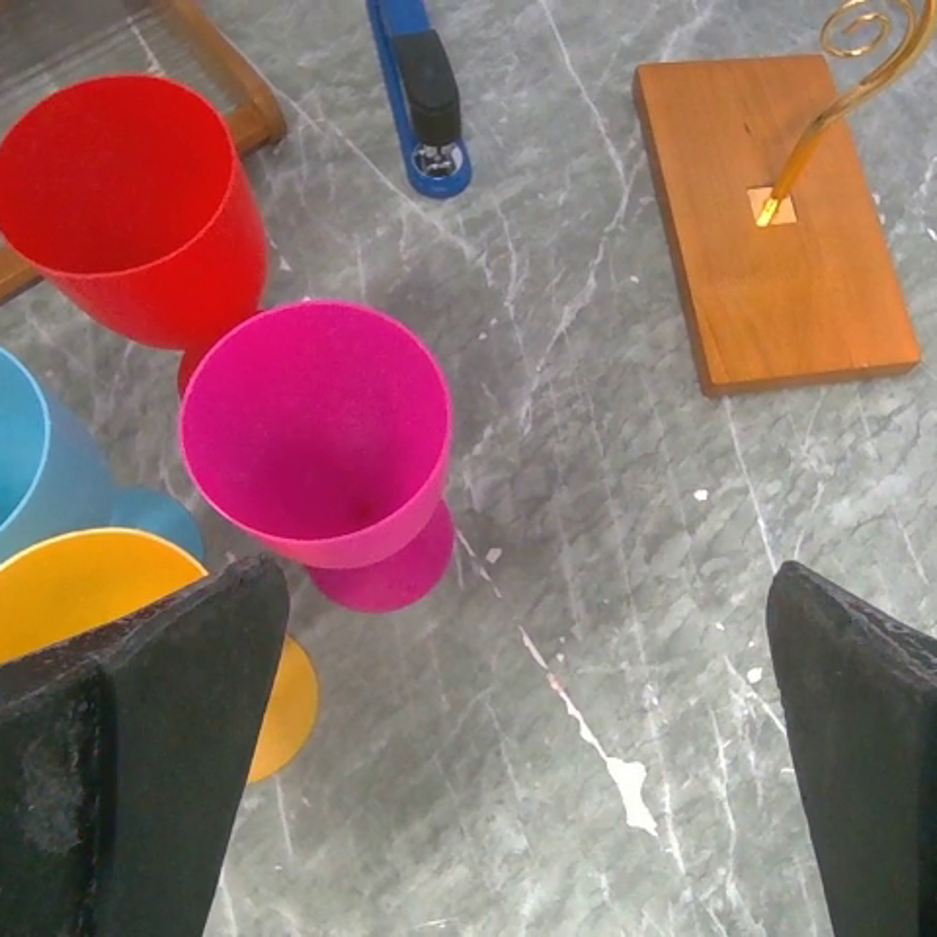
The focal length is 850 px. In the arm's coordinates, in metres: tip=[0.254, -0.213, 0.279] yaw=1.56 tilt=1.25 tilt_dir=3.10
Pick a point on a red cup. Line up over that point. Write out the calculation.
Red cup: pixel (120, 200)
Spot straight below the gripper: (492, 706)
Gap right in the picture ≈ -0.158 m
Gap up in the picture ≈ 0.180 m
Picture right, in the arm's axes = (cos(yaw), sin(yaw)) = (cos(1.56), sin(1.56)) = (0.011, 1.000)
Picture up, in the arm's axes = (-sin(yaw), cos(yaw)) = (-1.000, 0.011)
Move = gap right × picture right + gap up × picture up = -0.158 × (0.011, 1.000) + 0.180 × (-1.000, 0.011) = (-0.182, -0.156) m
Goal = tip + move = (0.254, -0.213) + (-0.182, -0.156) = (0.072, -0.369) m
Distance to move = √((-0.182)² + (-0.156)²) = 0.240 m
Lined up to begin with (within 0.02 m)? 0.240 ≥ 0.02, so no
